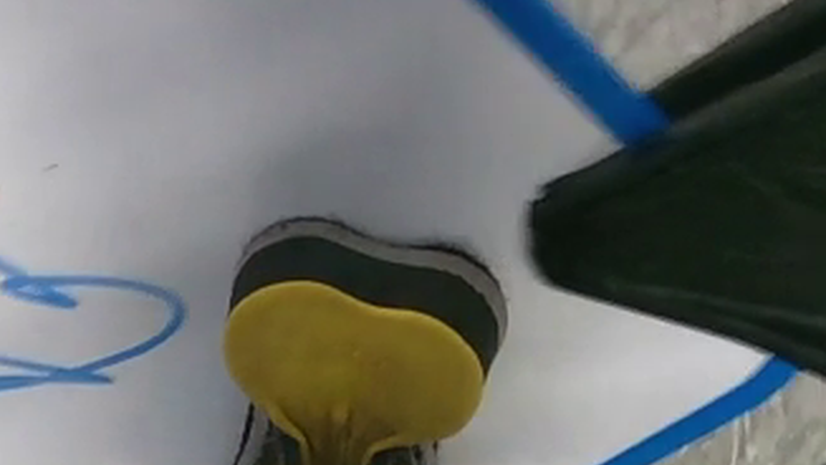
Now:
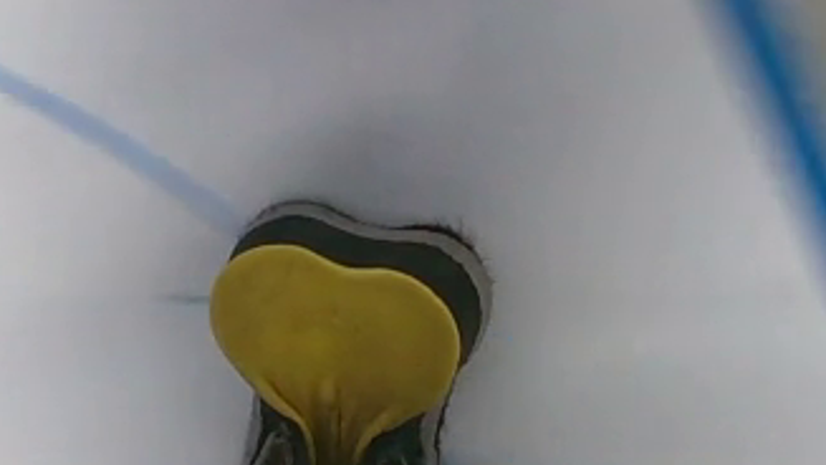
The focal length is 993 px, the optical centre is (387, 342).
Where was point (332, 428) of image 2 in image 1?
moved
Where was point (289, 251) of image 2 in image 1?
moved
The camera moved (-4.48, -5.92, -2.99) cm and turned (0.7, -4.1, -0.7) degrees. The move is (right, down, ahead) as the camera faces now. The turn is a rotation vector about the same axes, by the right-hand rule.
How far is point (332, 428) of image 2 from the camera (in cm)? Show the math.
Same point in image 1: it moved, so can't triangulate
Depth by eye ~ 13.5 cm
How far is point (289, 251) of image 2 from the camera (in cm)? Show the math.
Same point in image 1: it moved, so can't triangulate
Depth by eye ~ 13.0 cm
